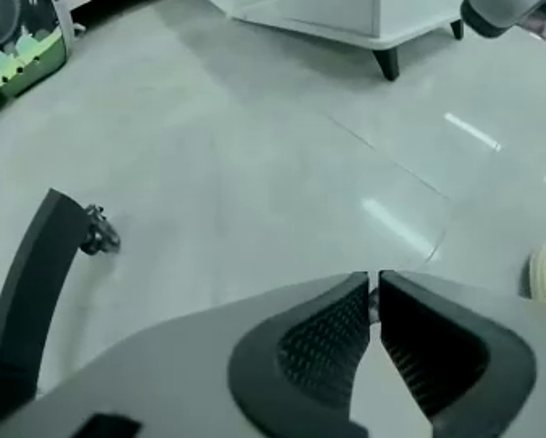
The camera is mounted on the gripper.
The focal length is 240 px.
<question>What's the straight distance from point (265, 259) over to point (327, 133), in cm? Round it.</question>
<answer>21</answer>
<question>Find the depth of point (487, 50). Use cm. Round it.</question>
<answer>41</answer>
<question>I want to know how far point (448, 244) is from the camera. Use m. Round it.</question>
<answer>0.25</answer>
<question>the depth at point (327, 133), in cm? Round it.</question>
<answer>36</answer>
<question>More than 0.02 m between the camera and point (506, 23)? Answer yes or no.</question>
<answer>Yes.</answer>
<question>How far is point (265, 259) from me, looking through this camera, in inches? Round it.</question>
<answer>11</answer>
